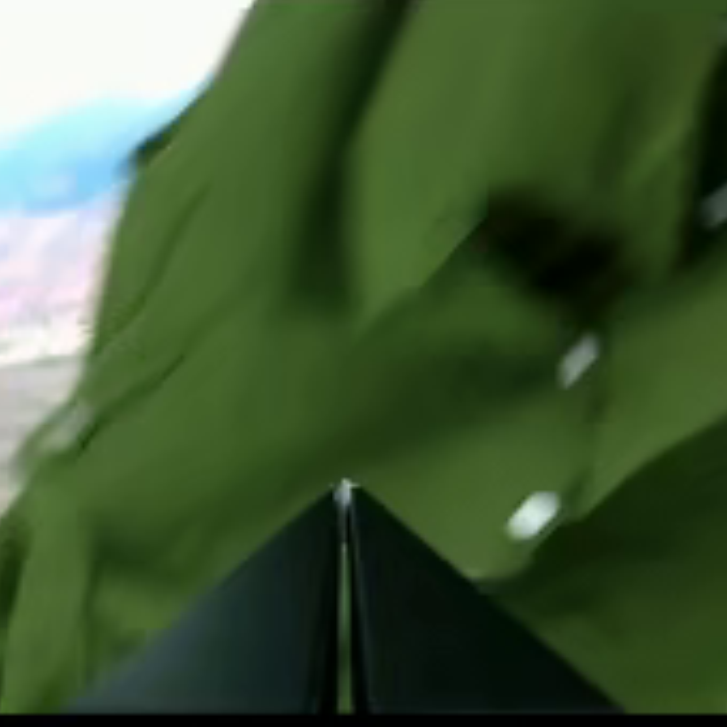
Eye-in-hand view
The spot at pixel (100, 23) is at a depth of 86.6 cm.
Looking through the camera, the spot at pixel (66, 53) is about 84.0 cm away.
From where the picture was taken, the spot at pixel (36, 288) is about 72.4 cm away.
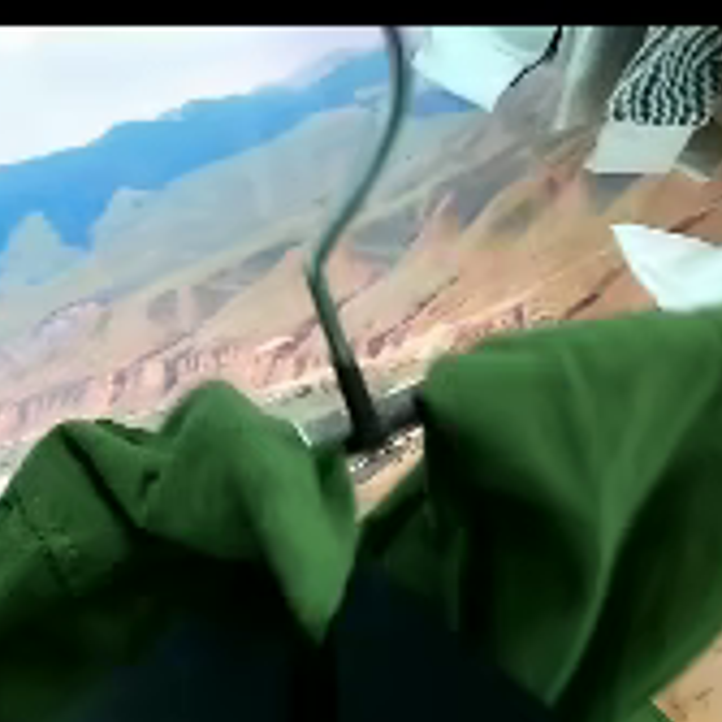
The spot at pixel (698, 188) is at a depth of 104.0 cm.
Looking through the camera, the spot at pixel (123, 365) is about 77.8 cm away.
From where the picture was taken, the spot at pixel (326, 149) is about 96.4 cm away.
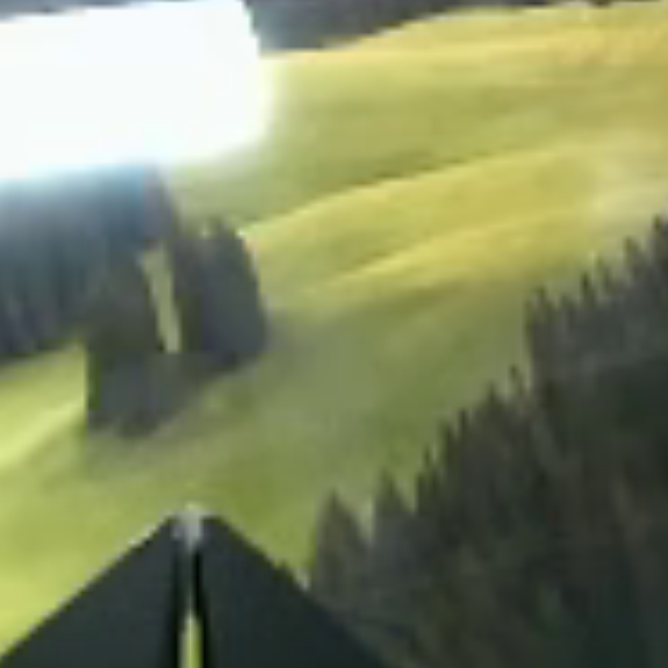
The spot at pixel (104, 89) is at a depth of 59.5 cm.
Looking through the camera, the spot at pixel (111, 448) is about 55.2 cm away.
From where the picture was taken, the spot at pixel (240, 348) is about 58.4 cm away.
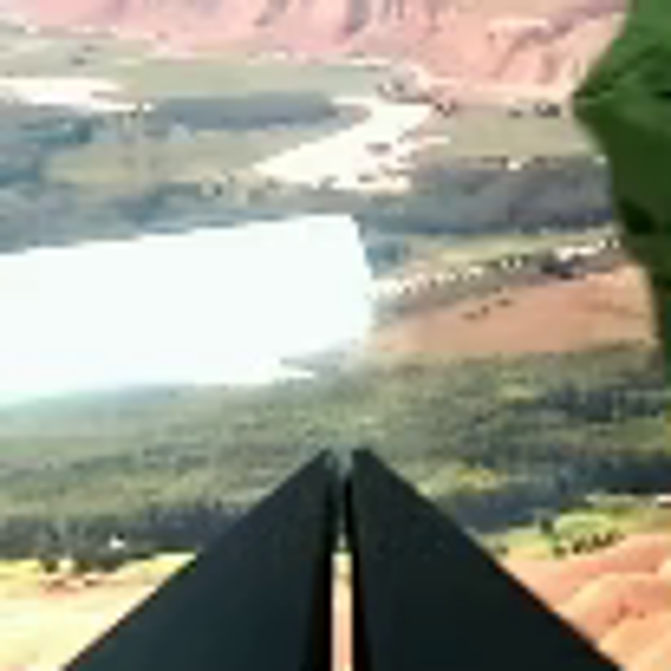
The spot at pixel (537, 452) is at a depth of 65.9 cm.
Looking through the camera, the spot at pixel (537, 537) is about 63.8 cm away.
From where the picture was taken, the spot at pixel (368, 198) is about 69.1 cm away.
